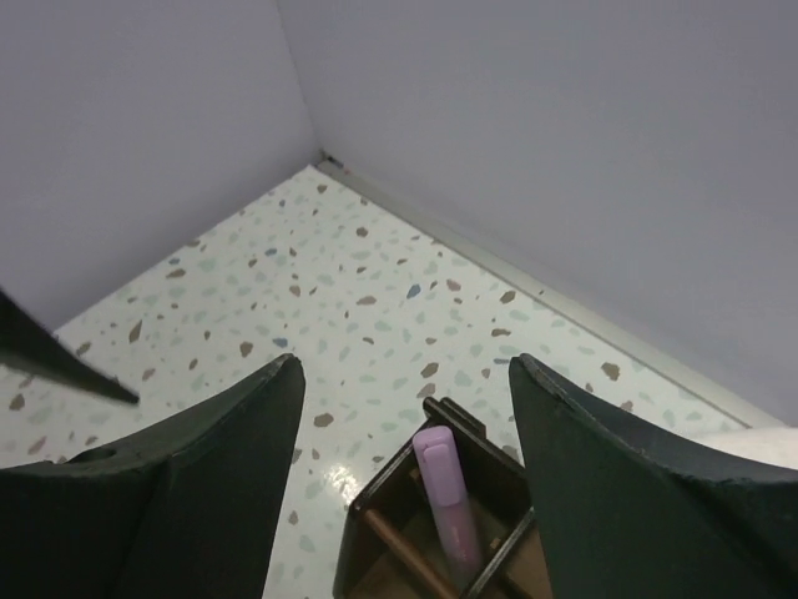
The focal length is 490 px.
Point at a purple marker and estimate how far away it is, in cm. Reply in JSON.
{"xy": [433, 443], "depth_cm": 27.9}
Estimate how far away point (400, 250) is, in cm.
58.9
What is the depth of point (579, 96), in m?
0.376
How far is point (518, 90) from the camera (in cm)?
41.6
